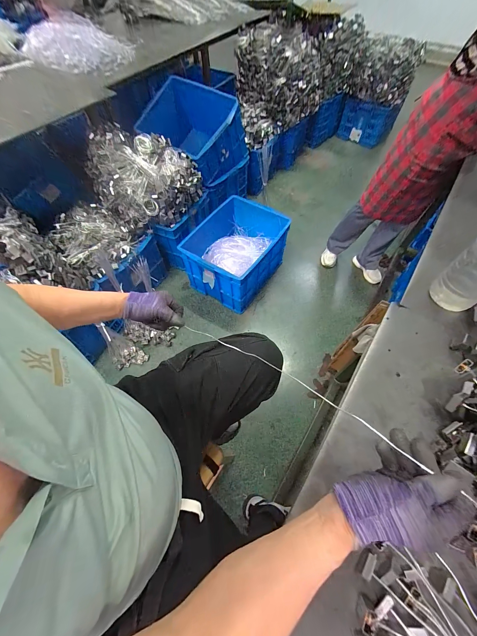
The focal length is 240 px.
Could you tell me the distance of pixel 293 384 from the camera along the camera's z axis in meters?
1.22

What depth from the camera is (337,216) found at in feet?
5.28

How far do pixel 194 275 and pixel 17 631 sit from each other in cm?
136.8

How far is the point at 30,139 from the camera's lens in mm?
1395

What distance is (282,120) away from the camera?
6.207 feet

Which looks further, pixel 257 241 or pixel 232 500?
pixel 257 241

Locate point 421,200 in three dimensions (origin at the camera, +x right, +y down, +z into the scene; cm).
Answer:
(86.6, -54.7, 117.5)

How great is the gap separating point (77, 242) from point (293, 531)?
1.46 m

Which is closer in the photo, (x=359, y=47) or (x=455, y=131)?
(x=455, y=131)

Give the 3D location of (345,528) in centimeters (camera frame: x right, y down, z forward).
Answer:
(10.9, 21.6, 23.2)

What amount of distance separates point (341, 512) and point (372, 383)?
0.31 m

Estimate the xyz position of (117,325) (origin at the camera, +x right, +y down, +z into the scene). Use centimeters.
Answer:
(-68.2, 5.3, 137.0)

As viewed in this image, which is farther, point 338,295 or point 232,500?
point 338,295

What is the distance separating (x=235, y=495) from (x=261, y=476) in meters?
0.13

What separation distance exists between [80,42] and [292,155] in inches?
56.47

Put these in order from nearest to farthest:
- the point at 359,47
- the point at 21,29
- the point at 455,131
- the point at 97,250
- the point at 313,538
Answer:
the point at 313,538 → the point at 455,131 → the point at 97,250 → the point at 21,29 → the point at 359,47

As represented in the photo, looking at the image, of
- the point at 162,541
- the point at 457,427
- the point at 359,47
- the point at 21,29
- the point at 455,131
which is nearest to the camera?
the point at 162,541

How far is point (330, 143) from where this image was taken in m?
2.27

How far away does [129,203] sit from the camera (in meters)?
1.28

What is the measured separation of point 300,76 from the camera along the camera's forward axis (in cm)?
167.7

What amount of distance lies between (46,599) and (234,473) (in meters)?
1.04

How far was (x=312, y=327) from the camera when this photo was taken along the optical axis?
56.12 inches

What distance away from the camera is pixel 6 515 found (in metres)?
0.15
